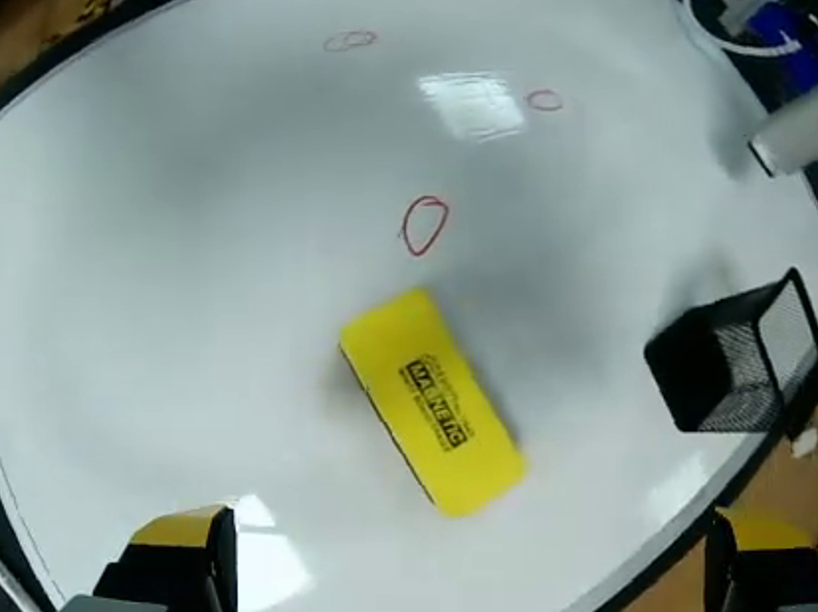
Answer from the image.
Longest side of the yellow eraser — how long? (Unit: cm)
=> 11 cm
What gripper opening do I need for the yellow eraser? (Unit: cm)
=> 5 cm
Give me the depth of the yellow eraser. (Unit: cm)
=> 19 cm
